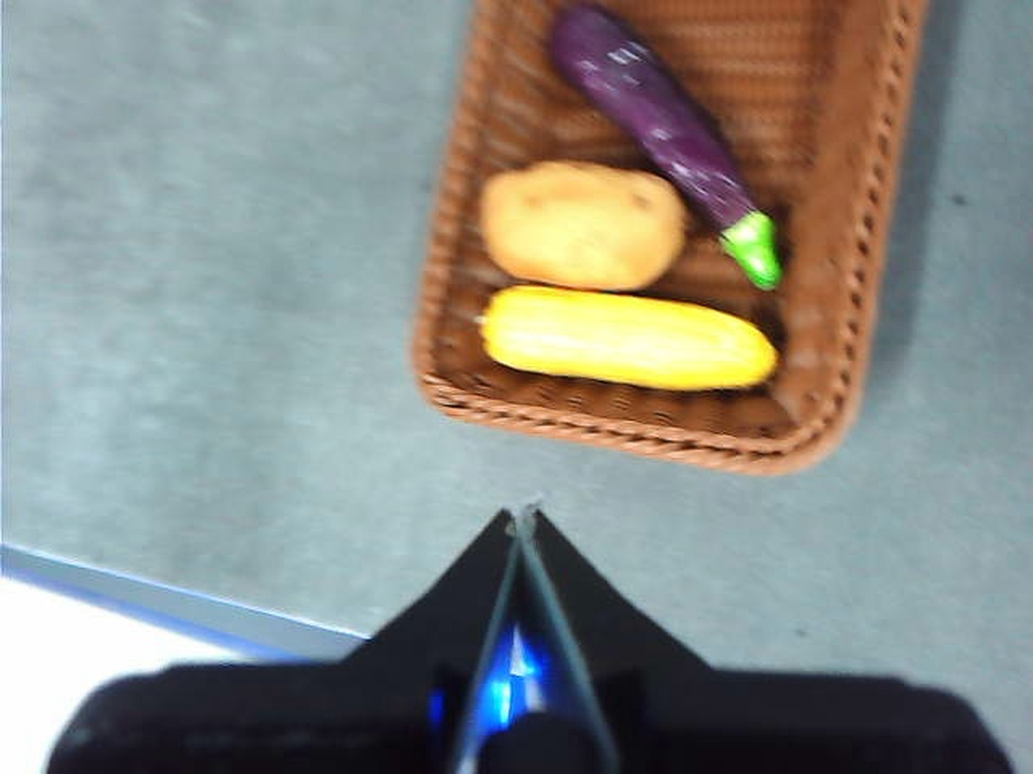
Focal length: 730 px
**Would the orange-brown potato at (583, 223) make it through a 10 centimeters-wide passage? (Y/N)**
Y

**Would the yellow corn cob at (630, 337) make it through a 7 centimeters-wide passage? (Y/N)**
Y

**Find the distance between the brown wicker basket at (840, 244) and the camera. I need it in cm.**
It's 29 centimeters away.

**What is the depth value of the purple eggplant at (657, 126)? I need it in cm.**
About 34 centimeters.

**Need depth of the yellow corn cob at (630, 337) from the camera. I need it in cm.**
Depth: 32 centimeters.

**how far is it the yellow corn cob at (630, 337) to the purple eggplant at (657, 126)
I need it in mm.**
Around 99 millimeters, point to point.

